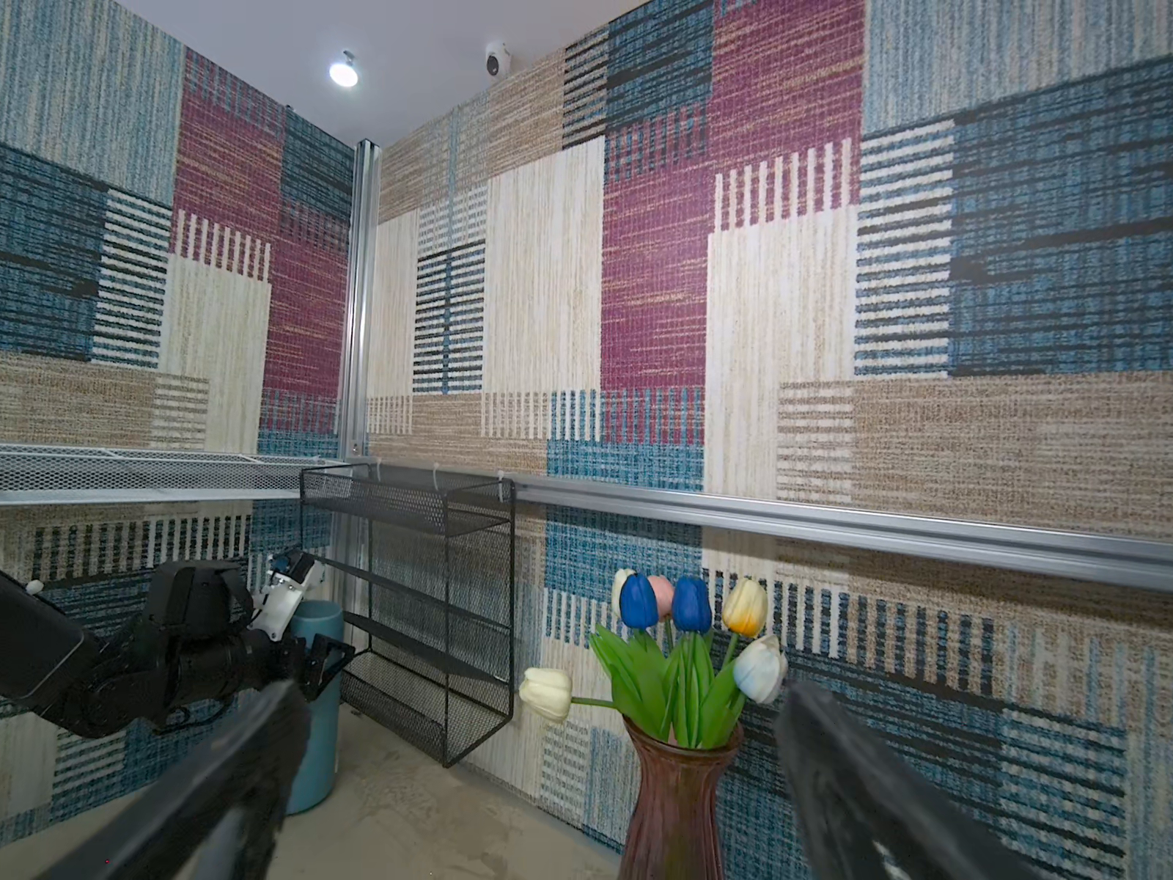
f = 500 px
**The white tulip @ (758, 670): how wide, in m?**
0.038

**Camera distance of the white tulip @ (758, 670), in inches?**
14.3

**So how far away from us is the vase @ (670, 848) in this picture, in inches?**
15.5

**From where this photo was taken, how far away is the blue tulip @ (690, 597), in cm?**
44.3

